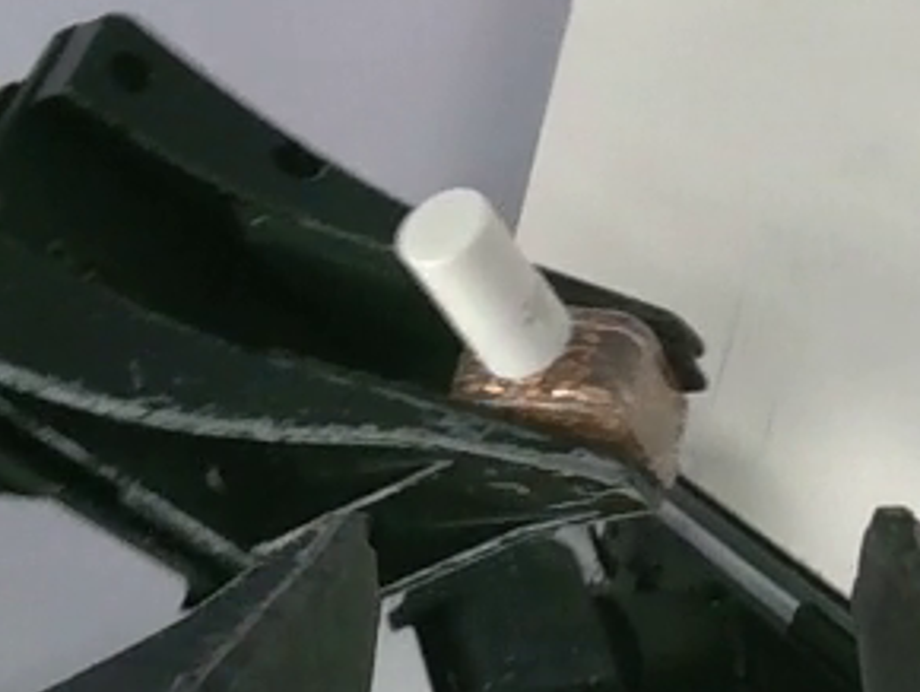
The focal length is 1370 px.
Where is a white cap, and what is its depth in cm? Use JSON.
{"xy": [496, 299], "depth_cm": 21.0}
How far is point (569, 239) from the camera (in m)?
0.74
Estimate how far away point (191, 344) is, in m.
0.23
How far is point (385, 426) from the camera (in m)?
0.23
